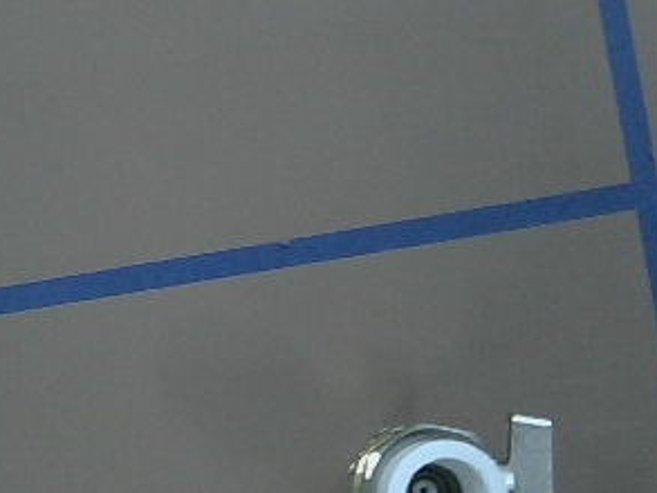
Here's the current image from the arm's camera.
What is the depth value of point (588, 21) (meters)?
0.403m

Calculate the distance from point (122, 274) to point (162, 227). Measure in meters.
0.023m

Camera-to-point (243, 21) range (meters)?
0.394m

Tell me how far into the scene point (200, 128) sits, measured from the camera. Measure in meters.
0.387m

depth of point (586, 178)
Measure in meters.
0.395m

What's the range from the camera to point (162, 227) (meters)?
0.380m

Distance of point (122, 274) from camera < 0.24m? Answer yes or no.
no

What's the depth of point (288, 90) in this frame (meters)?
0.391m

